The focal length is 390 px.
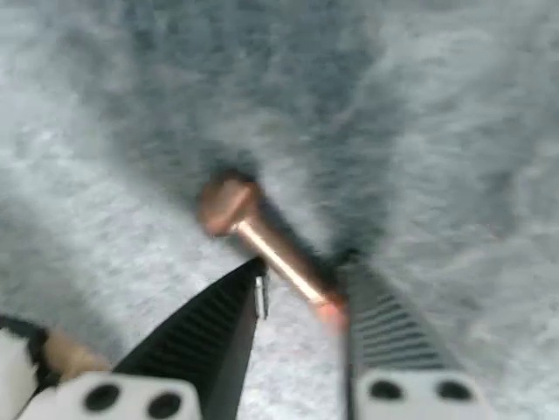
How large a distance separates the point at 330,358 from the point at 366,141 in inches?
3.24

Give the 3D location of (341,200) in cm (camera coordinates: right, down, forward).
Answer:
(1.8, -0.3, 11.1)

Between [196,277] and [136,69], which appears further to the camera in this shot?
[196,277]

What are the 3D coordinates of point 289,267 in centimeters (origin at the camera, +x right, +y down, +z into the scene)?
(0.3, 1.7, 12.0)

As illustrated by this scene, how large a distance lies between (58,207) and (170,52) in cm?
6.2

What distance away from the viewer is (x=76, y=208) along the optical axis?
0.123 m

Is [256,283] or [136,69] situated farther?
[256,283]

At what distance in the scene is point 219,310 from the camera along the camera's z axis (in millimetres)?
104

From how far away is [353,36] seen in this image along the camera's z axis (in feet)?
0.296

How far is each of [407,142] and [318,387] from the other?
0.101 m

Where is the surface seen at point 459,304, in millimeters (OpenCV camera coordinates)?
(57, 29, 123)

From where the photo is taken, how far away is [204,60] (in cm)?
9.7

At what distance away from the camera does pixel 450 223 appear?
0.361 ft

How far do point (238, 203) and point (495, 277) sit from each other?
3.10 inches

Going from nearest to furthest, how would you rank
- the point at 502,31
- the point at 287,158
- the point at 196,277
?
the point at 502,31 < the point at 287,158 < the point at 196,277

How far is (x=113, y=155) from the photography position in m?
0.112

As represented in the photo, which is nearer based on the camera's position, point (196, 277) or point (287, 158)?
point (287, 158)

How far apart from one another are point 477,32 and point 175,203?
8.9 centimetres

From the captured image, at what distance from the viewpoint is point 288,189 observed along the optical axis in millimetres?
111

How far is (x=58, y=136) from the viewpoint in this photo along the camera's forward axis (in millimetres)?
111

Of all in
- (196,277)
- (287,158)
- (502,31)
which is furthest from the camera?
(196,277)

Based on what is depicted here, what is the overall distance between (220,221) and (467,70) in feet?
0.241

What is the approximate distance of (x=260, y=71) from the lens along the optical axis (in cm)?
9.7
